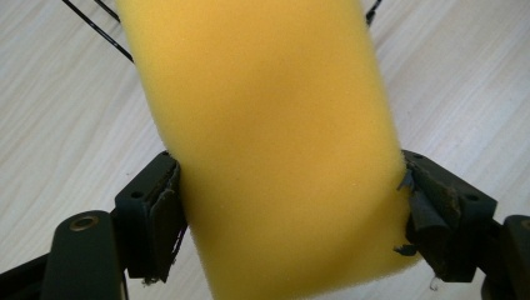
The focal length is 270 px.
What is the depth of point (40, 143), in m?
0.24
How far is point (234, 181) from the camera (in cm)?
7.9
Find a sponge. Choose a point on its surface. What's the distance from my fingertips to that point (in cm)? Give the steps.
Where the fingertips would meet: pixel (288, 168), depth ≈ 11.4 cm
Sponge: pixel (260, 78), depth ≈ 7.8 cm
Forward = object depth - fingertip depth = 7.8 - 11.4 = -3.6 cm
Right of the fingertips ≈ -1.1 cm
Down from the fingertips ≈ -2.8 cm
Distance = sqrt(forward^2 + right^2 + down^2) = sqrt((-3.6)^2 + (-1.1)^2 + (-2.8)^2) = 4.7 cm
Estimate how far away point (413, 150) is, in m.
0.20
